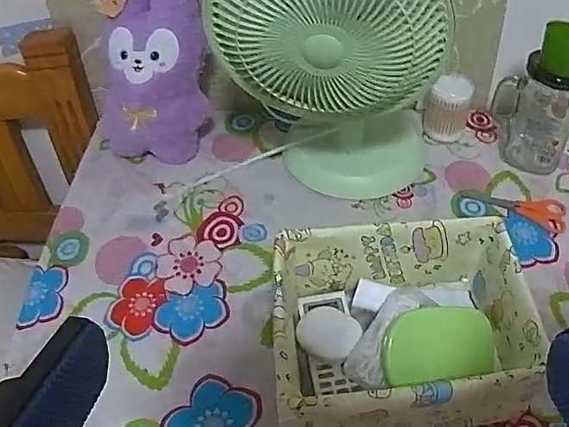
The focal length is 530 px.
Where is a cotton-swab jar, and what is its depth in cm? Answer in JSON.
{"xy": [450, 107], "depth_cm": 64.0}
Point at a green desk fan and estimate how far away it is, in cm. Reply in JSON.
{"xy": [331, 51], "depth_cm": 42.6}
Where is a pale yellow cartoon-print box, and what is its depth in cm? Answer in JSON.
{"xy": [405, 410], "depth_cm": 33.3}
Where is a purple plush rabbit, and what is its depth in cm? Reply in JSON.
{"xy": [154, 77], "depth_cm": 58.0}
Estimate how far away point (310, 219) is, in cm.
57.8
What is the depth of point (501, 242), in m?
0.433
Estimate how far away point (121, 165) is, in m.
0.640
